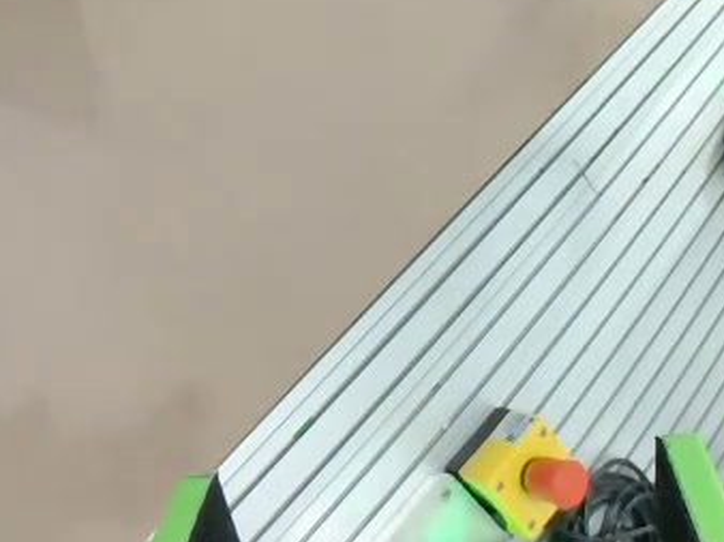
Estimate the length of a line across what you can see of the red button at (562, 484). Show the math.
True size ≈ 4.9 cm
Edges: (523, 484), (587, 484)
Size in pixels = 587 − 523 = 64 px
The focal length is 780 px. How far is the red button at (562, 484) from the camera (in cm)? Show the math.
Depth = focal length × true size / size in pixels = 780 × 4.9 / 64 = 59.7 cm
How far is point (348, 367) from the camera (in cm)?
57.8
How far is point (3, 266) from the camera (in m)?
0.332
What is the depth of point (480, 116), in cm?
48.4
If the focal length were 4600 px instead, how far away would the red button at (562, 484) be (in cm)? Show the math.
Depth = focal length × true size / size in pixels = 4600 × 4.9 / 64 = 352.2 cm
